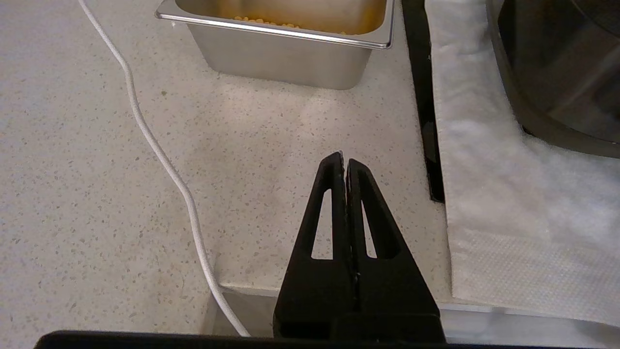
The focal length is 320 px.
Q: Is point column 32, row 330 more remote from the camera than point column 279, row 84? (Y/N)
A: N.
Q: How far from the camera would you say point column 418, row 76 is (inches)? A rough figure will do. Number only.
A: 17
Q: In this picture, how far from the camera is point column 252, row 149 (inches)? A rough figure will do. Number only.
A: 14
Q: which of point column 272, row 200 and point column 261, row 78 does the camera see from farther away
A: point column 261, row 78
Q: If you measured straight from point column 279, row 84 to point column 418, row 76 with a ruler, what would you get (inches)? A rough figure will do. Number only.
A: 8
